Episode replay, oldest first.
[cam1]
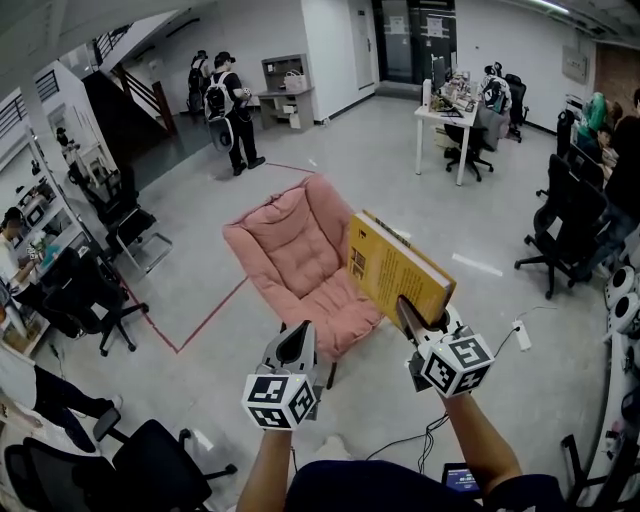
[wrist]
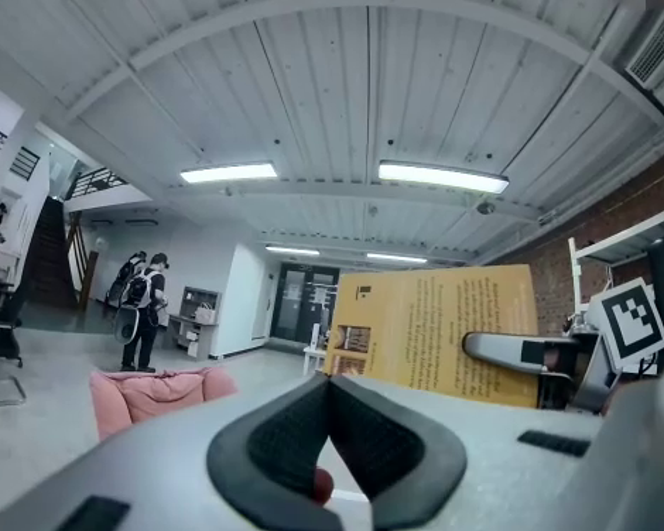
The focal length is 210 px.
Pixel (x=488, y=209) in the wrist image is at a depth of 1.96 m.
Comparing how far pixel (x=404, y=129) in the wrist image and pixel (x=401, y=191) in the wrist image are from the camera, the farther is pixel (x=401, y=191) in the wrist image.
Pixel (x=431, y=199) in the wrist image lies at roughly 2.48 m from the camera.
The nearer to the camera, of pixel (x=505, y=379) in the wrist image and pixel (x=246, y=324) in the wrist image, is pixel (x=505, y=379) in the wrist image.
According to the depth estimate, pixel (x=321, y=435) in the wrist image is 0.09 m from the camera.
